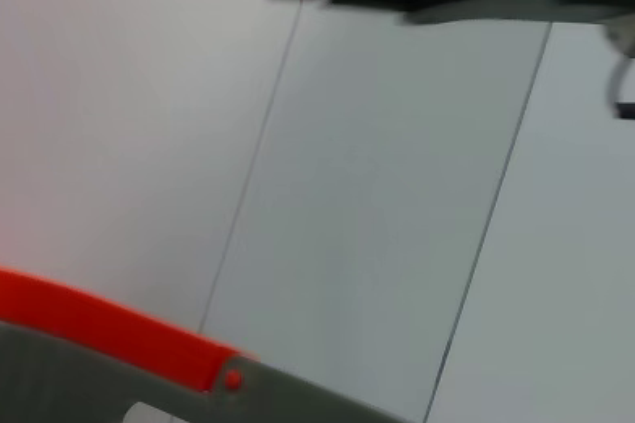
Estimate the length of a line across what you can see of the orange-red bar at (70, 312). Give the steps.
Physical size ≈ 2.4 cm
Edges: (63, 338), (78, 289)
Apparent size = √((78 - 63)² + (338 - 289)²) = 51 px
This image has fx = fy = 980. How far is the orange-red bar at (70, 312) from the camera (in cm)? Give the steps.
Distance from the camera = focal length · physical size / apparent size = 980 · 2.4 / 51 = 46.1 cm
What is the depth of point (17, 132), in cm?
47.1
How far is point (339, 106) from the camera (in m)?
0.684
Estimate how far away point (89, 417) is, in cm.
45.8
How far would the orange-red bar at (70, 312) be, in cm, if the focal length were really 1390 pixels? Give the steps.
Distance from the camera = focal length · physical size / apparent size = 1390 · 2.4 / 51 = 65.4 cm
